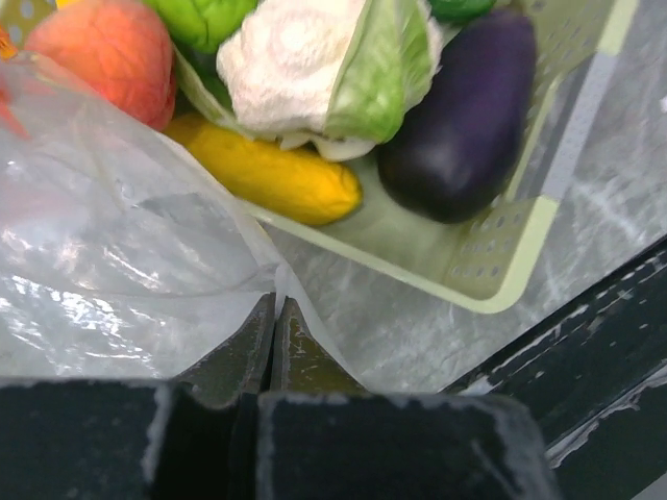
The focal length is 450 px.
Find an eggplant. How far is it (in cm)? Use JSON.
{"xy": [449, 155], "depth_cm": 22.8}
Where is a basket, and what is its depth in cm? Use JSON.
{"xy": [468, 260], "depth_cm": 26.2}
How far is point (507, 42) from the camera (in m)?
0.245
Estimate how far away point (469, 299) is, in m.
0.211
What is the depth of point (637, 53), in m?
0.308
